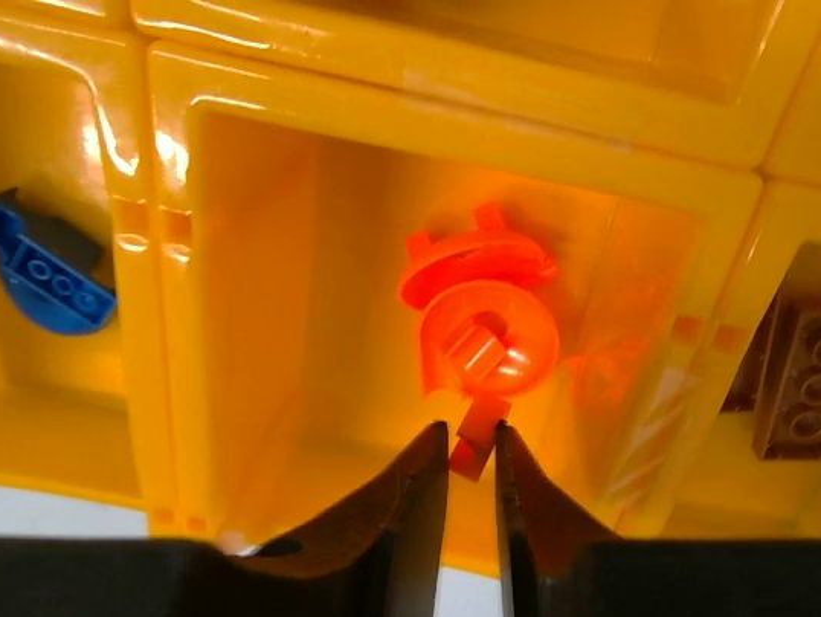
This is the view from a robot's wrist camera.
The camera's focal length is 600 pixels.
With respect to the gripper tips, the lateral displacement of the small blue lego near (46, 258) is 14.0 centimetres to the left.
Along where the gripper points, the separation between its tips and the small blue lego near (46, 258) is 6.7 centimetres.
